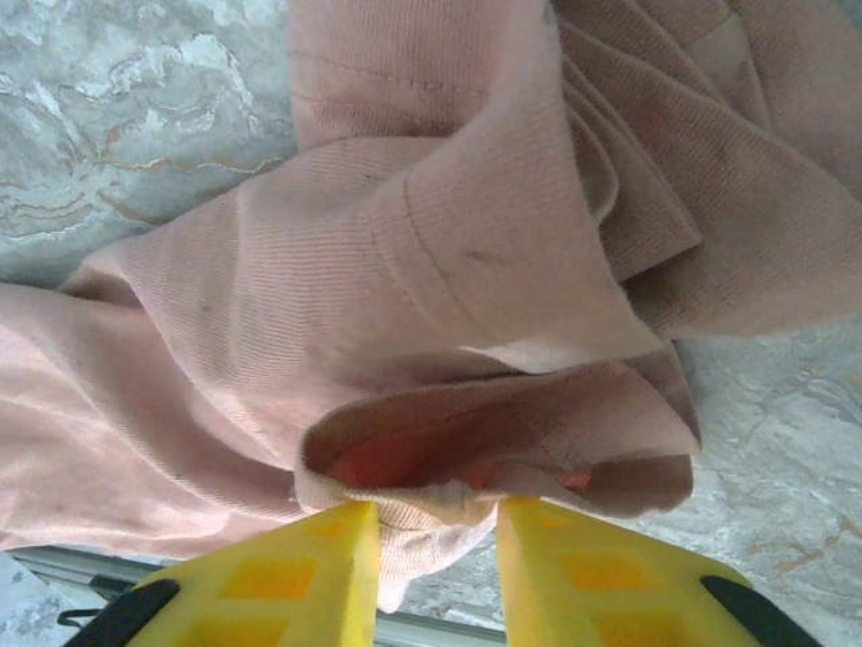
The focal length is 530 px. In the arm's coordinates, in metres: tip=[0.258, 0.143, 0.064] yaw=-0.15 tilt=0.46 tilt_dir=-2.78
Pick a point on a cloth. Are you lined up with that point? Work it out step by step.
Cloth: pixel (381, 279)
Spot straight below the gripper: (448, 502)
Offset right in the image: about -0.012 m
Offset up in the image: about 0.045 m
Image right, in the arm's axes = (cos(yaw), sin(yaw)) = (cos(-0.15), sin(-0.15)) = (0.989, -0.149)
Image up, in the arm's axes = (-sin(yaw), cos(yaw)) = (0.149, 0.989)
Move = offset right * image right + offset up * image up = -0.012 * (0.989, -0.149) + 0.045 * (0.149, 0.989) = (-0.005, 0.046) m
Target = tip + move = (0.258, 0.143) + (-0.005, 0.046) = (0.253, 0.189) m
Length of the move = sqrt((-0.005)^2 + 0.046^2) = 0.046 m
Lined up (within 0.02 m)? 0.046 >= 0.02, so no
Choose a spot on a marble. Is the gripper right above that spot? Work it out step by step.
Marble: pixel (142, 107)
Spot straight below the gripper: (448, 502)
Offset right in the image: about -0.100 m
Offset up in the image: about 0.050 m
Image right, in the arm's axes = (cos(yaw), sin(yaw)) = (cos(-0.15), sin(-0.15)) = (0.989, -0.149)
Image up, in the arm's axes = (-sin(yaw), cos(yaw)) = (0.149, 0.989)
Move = offset right * image right + offset up * image up = -0.100 * (0.989, -0.149) + 0.050 * (0.149, 0.989) = (-0.091, 0.064) m
Target = tip + move = (0.258, 0.143) + (-0.091, 0.064) = (0.167, 0.207) m
Length of the move = sqrt((-0.091)^2 + 0.064^2) = 0.111 m
Lined up (within 0.02 m)? 0.111 >= 0.02, so no
